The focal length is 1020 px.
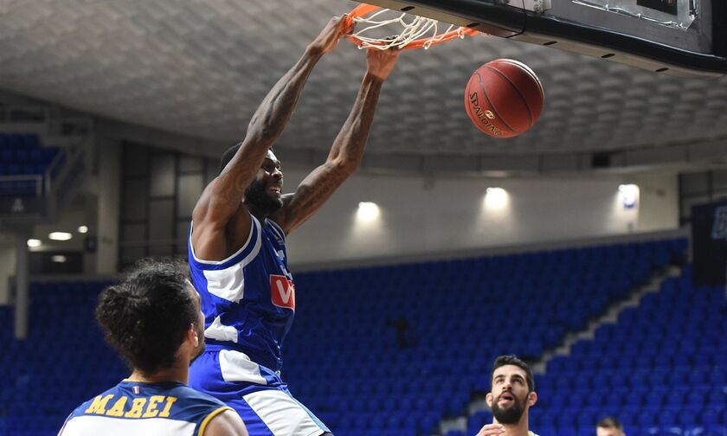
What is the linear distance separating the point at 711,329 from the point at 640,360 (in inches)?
41.7

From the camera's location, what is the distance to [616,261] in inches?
609

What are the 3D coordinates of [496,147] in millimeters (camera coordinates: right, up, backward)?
(2113, 1122, -16281)

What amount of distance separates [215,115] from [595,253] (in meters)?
6.21

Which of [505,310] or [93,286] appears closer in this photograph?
[505,310]

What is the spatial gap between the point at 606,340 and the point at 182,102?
276 inches

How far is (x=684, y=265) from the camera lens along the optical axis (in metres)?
15.1

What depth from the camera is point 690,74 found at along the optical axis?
374 cm

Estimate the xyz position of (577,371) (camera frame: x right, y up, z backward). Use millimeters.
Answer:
(2754, -1975, -13156)

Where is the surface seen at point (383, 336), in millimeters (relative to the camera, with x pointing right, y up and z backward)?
(306, -1791, -15406)

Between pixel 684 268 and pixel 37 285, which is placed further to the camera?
pixel 37 285

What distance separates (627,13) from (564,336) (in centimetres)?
1140

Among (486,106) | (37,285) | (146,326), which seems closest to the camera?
(146,326)

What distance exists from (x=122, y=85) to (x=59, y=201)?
2946mm

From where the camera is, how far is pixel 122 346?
216 centimetres

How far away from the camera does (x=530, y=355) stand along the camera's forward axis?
45.4 ft

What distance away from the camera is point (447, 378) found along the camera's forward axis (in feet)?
45.1

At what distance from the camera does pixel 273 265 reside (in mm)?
3451

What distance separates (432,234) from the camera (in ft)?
57.3

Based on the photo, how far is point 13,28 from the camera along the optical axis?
44.3 ft

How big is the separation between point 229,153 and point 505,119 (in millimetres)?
1411

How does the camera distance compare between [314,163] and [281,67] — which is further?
[314,163]

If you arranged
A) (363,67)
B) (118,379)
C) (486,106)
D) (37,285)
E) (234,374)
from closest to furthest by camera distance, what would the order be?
1. (234,374)
2. (486,106)
3. (363,67)
4. (118,379)
5. (37,285)
